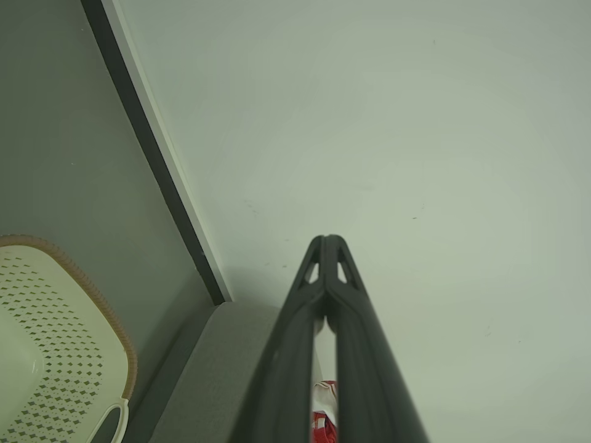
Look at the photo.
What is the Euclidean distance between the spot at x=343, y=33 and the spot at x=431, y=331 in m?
0.776
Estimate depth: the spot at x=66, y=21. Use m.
0.519
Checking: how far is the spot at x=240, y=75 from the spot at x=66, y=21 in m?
0.296
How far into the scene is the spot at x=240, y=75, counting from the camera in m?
0.560
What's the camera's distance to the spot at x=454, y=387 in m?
0.878
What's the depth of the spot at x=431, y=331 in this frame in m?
0.815
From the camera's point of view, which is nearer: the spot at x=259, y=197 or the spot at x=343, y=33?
spot at x=343, y=33
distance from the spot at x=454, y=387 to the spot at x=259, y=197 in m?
0.854
